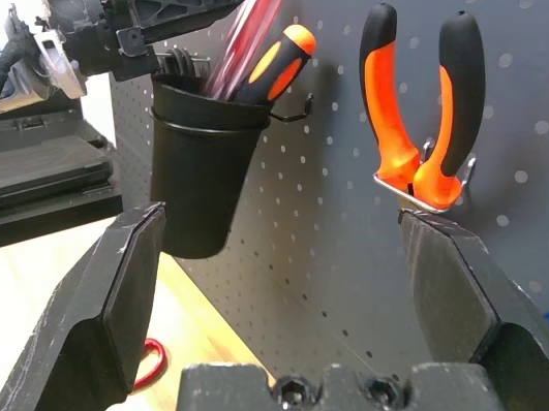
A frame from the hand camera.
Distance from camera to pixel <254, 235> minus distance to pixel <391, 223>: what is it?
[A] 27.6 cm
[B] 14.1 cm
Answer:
[B] 14.1 cm
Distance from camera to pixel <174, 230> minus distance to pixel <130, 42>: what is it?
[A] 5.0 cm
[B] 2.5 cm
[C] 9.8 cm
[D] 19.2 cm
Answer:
[A] 5.0 cm
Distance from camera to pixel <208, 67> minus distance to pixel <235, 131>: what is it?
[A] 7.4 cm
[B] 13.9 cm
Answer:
[B] 13.9 cm
